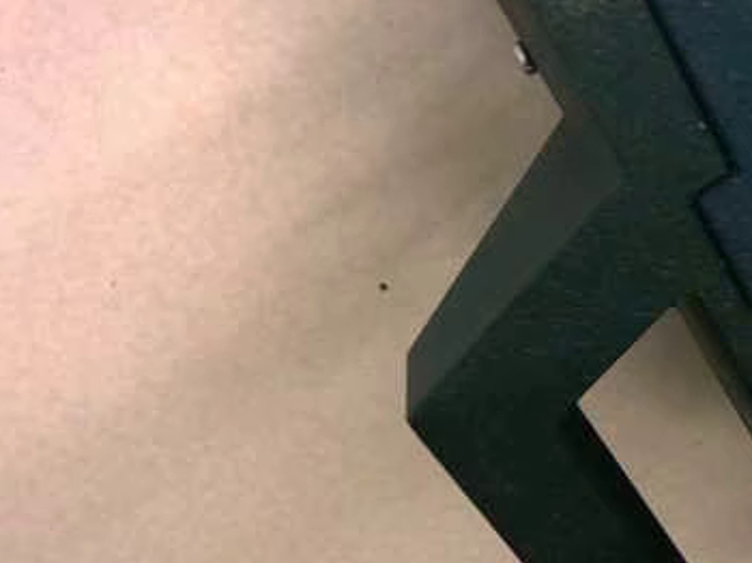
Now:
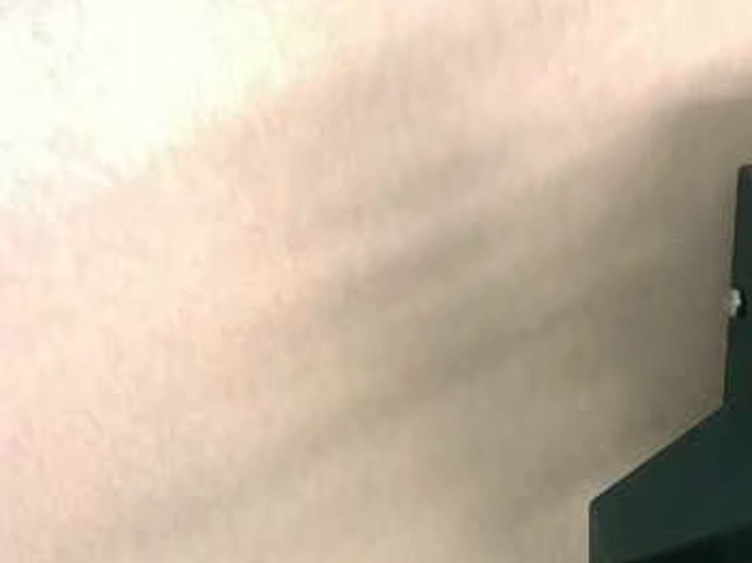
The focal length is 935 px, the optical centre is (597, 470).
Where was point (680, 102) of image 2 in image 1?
out of view
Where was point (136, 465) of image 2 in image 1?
out of view
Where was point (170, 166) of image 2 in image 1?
out of view
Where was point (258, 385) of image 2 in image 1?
out of view
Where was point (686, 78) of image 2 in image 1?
out of view
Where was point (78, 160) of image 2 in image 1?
out of view
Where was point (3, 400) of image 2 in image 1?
out of view
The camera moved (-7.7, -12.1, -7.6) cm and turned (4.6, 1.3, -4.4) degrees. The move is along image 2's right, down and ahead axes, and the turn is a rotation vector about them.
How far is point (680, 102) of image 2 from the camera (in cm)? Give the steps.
In image 1: out of view, so can't triangulate
Estimated depth ≈ 18.4 cm
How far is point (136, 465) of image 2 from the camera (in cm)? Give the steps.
In image 1: out of view, so can't triangulate
Estimated depth ≈ 19.8 cm
